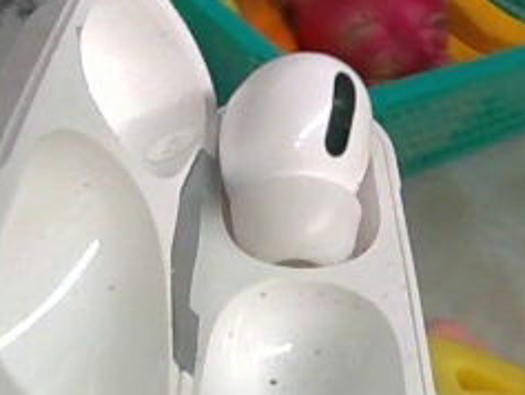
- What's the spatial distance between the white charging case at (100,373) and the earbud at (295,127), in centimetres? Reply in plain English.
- Approximately 3.0 cm.
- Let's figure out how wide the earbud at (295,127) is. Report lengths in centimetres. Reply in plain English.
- About 1.4 cm across.
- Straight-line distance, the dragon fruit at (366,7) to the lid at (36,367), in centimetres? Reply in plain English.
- Close to 49.6 cm.
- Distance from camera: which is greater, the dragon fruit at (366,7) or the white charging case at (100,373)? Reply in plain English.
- That's the dragon fruit.
